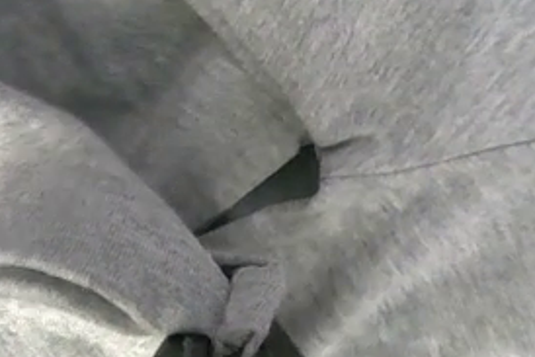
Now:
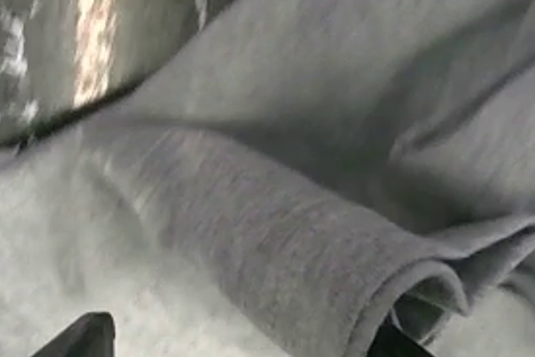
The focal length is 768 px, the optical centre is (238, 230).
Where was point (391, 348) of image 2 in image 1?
on the gripper
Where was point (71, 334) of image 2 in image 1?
on the gripper
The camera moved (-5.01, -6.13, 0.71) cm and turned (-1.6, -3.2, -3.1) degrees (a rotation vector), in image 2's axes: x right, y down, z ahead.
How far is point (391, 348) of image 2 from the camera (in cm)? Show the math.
Match in image 1: it moves with the camera, so can't triangulate
Depth by eye ~ 12.2 cm
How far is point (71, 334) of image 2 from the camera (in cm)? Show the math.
Match in image 1: it moves with the camera, so can't triangulate
Depth by eye ~ 13.1 cm
